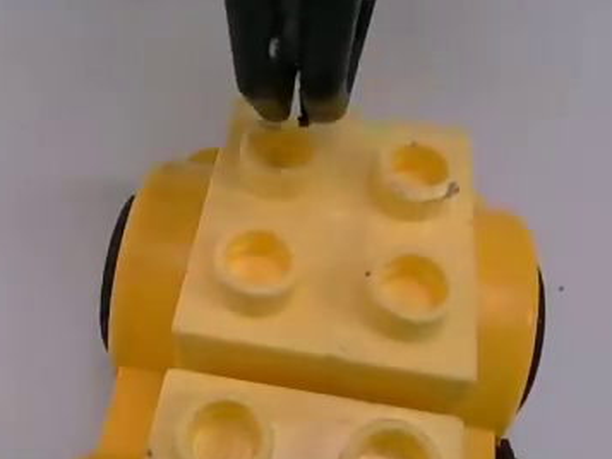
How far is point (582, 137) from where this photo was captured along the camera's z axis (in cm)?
15.0

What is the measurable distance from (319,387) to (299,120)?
2.9cm

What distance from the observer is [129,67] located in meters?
0.149

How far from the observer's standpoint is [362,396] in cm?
7.0

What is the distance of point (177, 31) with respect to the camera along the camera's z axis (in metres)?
0.157

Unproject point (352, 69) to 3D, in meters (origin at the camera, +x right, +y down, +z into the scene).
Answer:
(0.005, -0.017, 0.071)

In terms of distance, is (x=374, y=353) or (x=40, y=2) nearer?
(x=374, y=353)

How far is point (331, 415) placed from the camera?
2.67 inches

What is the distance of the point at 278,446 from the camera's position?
6.5 centimetres

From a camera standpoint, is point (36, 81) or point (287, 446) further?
point (36, 81)

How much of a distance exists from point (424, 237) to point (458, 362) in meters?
0.015

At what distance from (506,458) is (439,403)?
21 millimetres

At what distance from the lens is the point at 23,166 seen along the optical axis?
0.131 meters

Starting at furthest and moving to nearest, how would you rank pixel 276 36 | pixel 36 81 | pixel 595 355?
pixel 36 81
pixel 595 355
pixel 276 36

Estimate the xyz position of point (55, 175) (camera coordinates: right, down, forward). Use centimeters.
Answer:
(-5.0, -1.1, 13.1)

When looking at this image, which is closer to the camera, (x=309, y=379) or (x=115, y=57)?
(x=309, y=379)

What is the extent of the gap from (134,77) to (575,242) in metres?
0.098

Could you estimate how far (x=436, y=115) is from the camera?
0.150 metres

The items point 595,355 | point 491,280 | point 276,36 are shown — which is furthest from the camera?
point 595,355

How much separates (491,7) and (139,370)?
0.132m

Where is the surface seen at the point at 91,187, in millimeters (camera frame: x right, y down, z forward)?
(-43, -8, 130)

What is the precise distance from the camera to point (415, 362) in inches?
2.72

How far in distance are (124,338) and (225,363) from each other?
0.069 feet
